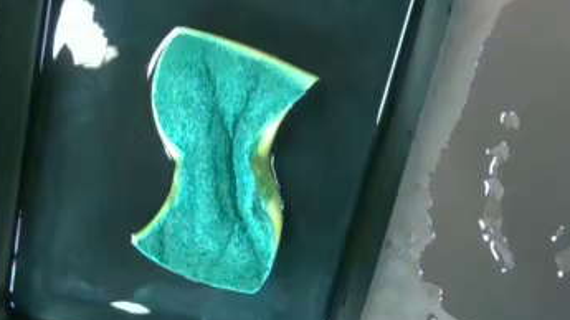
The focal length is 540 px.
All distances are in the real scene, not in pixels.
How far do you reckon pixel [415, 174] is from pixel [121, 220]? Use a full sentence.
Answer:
The segment joining pixel [415, 174] and pixel [121, 220] has a length of 0.156 m.
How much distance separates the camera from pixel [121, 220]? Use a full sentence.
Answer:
Measured from the camera, pixel [121, 220] is 0.280 m away.
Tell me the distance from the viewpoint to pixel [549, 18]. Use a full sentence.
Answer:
The depth at pixel [549, 18] is 0.269 m.
